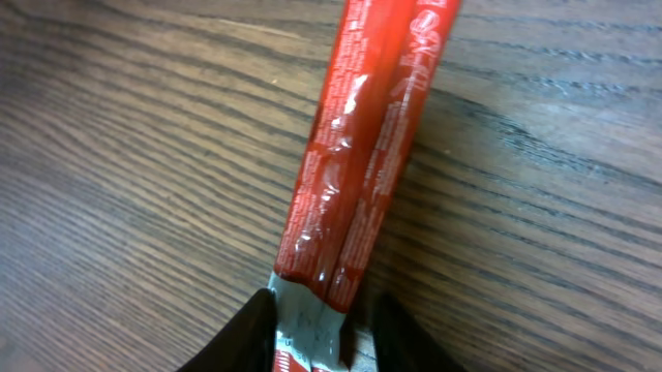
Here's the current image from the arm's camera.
From the point at [423, 242], how far is the point at [16, 202]? Give it in centimetres. Round it.
~18 cm
From the point at [232, 39], how far is the point at [302, 276]? Give it in centimetres. Round it.
~8 cm
From the point at [608, 304], how far is the point at [340, 24]? Give it in centimetres. Round it.
~10 cm
For this image, is the point at [302, 276] less than 6 cm away from the camera?
no
the camera and the point at [608, 304] less than 20 cm apart?
yes
So which is further, the point at [16, 202] or the point at [529, 224]?
the point at [16, 202]
Depth reading at the point at [423, 242]? Give it in centimetres. Round it.
~10 cm
